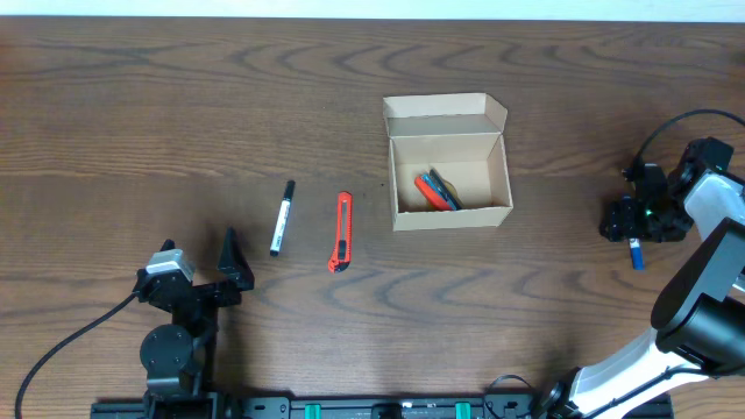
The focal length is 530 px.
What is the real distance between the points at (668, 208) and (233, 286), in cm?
61.6
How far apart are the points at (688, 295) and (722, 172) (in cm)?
25.6
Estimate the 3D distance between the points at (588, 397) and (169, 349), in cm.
49.8
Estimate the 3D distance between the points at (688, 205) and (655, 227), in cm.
14.8
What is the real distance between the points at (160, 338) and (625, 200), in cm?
70.8
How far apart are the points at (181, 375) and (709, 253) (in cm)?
54.5
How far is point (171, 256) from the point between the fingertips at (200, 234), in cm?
5.3
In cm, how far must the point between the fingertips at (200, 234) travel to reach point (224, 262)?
8.8
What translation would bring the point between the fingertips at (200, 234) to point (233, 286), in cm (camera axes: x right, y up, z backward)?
5.4, -6.9, 3.0
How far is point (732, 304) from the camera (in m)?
0.50
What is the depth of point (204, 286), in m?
0.68
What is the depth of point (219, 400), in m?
0.65
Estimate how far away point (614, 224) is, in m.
0.86
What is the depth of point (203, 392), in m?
0.63
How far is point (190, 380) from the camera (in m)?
0.61
